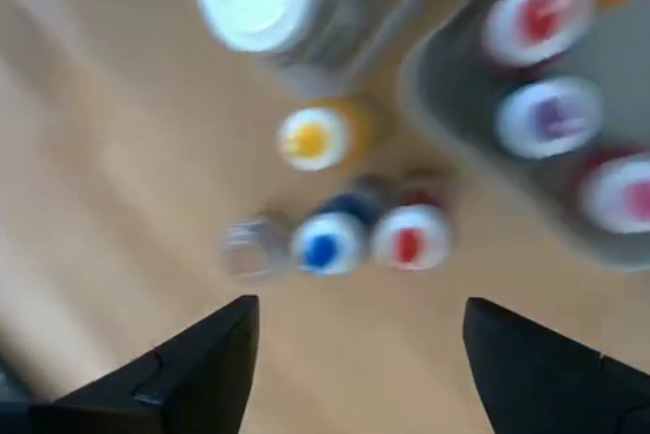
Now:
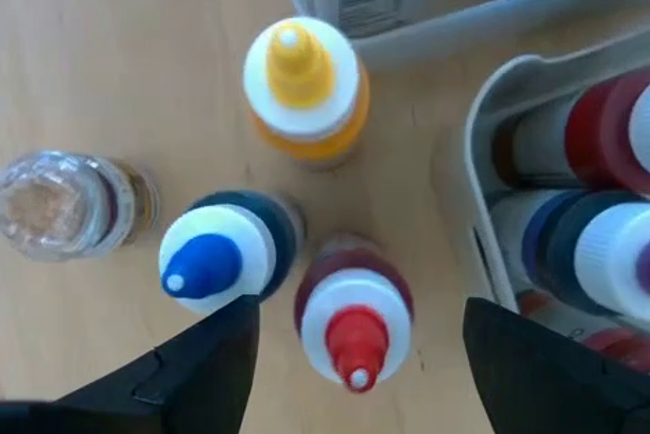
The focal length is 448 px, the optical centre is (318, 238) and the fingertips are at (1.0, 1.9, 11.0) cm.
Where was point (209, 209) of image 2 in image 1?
[312, 224]
